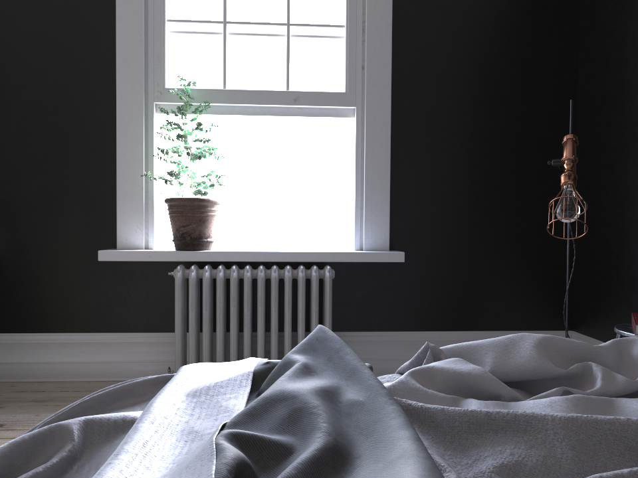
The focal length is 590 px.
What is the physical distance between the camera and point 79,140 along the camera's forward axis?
4.05 metres

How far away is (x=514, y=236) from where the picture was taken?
4259 mm

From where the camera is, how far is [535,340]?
1443 mm

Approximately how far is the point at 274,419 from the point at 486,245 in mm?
3454

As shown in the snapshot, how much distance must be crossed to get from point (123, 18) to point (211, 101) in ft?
2.55

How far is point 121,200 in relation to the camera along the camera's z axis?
394 cm

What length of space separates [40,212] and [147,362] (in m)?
1.26

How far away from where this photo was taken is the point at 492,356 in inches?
57.7

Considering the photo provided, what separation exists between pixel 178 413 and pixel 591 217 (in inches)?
142

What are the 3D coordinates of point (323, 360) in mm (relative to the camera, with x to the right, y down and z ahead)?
(10, 287, 1384)

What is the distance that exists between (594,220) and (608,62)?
105 centimetres

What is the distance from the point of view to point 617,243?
3.74 m

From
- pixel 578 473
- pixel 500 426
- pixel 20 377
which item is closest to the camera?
pixel 578 473

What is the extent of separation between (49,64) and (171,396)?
11.4ft

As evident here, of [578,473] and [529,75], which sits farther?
[529,75]

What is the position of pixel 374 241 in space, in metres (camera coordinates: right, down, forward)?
(0.38, 0.02, 4.06)

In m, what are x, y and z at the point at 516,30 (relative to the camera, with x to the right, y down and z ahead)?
(1.41, -1.49, 4.23)

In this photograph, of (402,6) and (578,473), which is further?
(402,6)

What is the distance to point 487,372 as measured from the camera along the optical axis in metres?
1.37

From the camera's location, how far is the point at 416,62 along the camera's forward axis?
4.18 m

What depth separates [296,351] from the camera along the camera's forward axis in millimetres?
1419

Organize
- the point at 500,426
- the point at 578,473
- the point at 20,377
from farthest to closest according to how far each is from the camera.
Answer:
the point at 20,377
the point at 500,426
the point at 578,473

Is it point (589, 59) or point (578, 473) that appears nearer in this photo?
point (578, 473)
